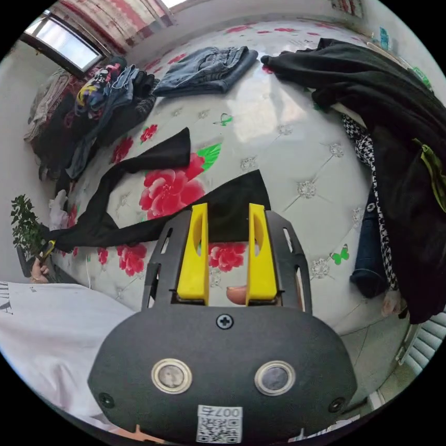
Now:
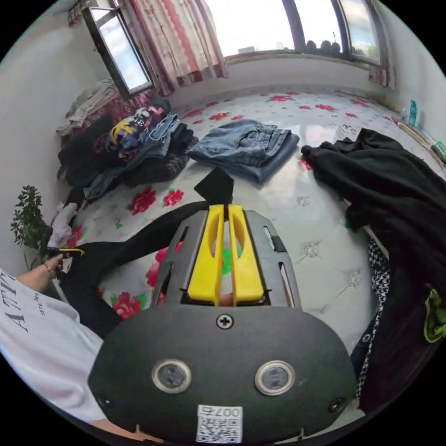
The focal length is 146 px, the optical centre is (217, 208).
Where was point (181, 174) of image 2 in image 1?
[152, 112]
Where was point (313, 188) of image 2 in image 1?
[276, 86]
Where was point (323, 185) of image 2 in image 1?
[286, 82]
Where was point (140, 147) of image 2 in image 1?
[106, 100]
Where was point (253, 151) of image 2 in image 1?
[212, 67]
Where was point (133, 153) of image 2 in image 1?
[102, 107]
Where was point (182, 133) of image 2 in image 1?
[143, 78]
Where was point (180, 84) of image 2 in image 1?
[130, 45]
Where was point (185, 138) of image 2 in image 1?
[147, 81]
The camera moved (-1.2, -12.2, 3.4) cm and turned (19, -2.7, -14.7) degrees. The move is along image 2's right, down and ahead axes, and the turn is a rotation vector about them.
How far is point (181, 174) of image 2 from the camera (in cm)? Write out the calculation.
In image 1: (152, 112)
Lens distortion: too large to triangulate
Depth ≈ 56.5 cm
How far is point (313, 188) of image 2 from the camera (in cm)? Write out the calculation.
In image 1: (276, 86)
Lens distortion: too large to triangulate
Depth ≈ 35.4 cm
